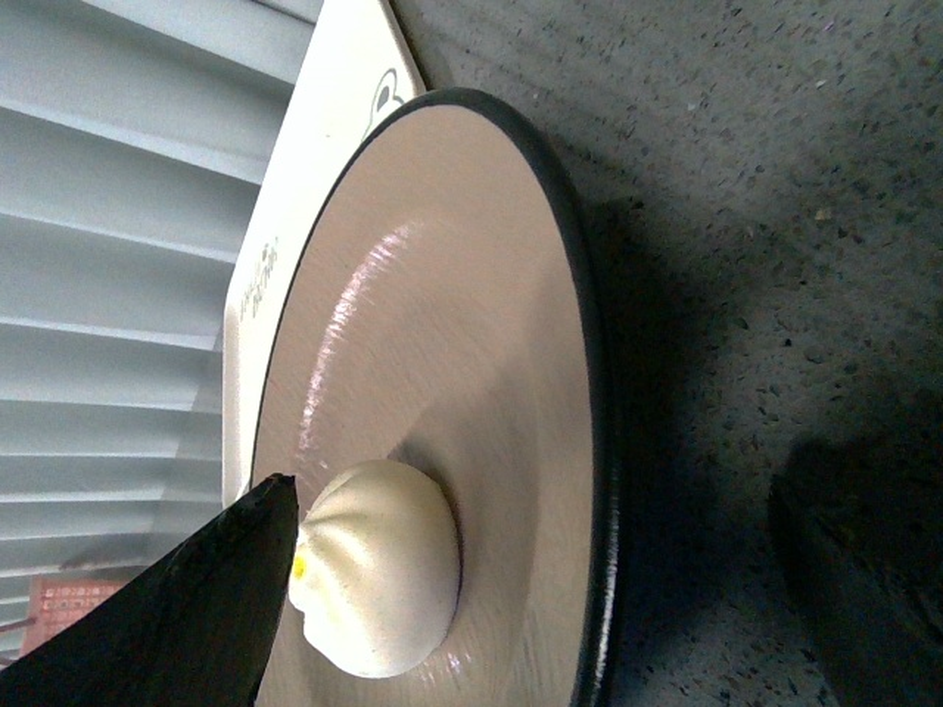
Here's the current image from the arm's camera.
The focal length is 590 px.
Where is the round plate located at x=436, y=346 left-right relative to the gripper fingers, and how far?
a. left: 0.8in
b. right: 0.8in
a
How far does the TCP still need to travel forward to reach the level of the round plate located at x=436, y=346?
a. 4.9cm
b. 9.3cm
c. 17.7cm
b
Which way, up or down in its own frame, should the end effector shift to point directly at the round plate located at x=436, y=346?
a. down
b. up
a
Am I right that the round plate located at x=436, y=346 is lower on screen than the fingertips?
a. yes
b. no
b
